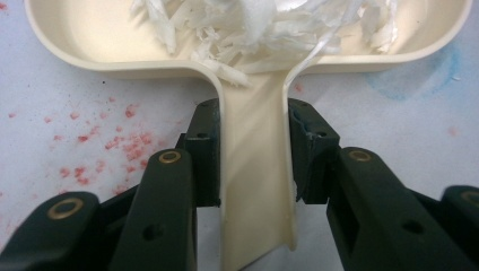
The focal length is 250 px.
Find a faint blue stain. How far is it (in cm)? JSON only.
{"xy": [415, 85], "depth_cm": 11.0}
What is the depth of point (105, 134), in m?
0.113
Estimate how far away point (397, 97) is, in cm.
11.0
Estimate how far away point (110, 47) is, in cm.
10.8
